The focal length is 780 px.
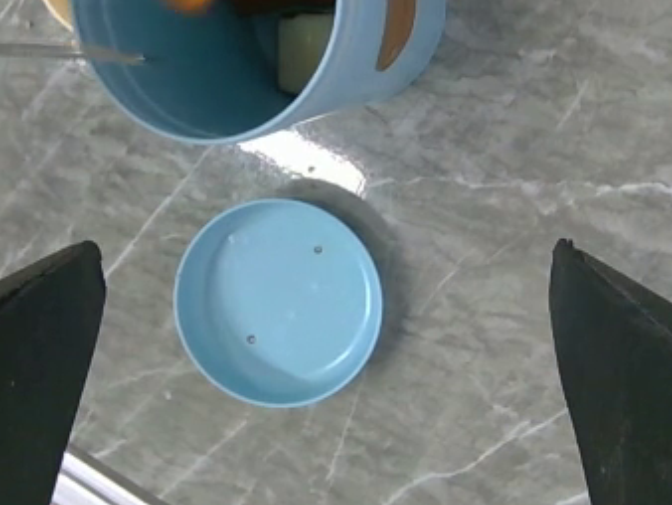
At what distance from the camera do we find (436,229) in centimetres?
41.6

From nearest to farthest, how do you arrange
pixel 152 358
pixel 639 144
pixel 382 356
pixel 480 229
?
pixel 639 144
pixel 480 229
pixel 382 356
pixel 152 358

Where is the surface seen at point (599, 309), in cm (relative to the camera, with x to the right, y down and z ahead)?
(4.0, 0.8, 12.0)

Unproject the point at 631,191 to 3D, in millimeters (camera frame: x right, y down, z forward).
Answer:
(144, -30, 377)

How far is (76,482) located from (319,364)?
219 millimetres

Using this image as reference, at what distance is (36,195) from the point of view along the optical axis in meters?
0.501

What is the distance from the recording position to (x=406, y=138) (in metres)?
0.408

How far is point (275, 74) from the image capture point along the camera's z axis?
15.77 inches

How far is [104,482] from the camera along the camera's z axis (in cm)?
54.3

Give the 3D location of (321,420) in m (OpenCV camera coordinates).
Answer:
(-0.008, 0.097, 0.473)

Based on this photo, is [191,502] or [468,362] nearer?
[468,362]

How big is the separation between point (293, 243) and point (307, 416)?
0.109 metres

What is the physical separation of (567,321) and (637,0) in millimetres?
270

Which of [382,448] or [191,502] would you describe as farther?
[191,502]

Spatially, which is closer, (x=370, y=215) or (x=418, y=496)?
(x=370, y=215)

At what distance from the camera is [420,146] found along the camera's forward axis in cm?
40.6

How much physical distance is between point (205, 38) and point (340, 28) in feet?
0.415

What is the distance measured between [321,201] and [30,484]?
1.049 ft

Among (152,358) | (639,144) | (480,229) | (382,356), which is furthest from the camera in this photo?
(152,358)

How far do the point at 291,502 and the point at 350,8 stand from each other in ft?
1.117

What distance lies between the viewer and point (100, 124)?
47.0 centimetres

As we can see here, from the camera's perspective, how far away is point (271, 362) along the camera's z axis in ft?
1.468

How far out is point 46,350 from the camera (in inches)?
4.98
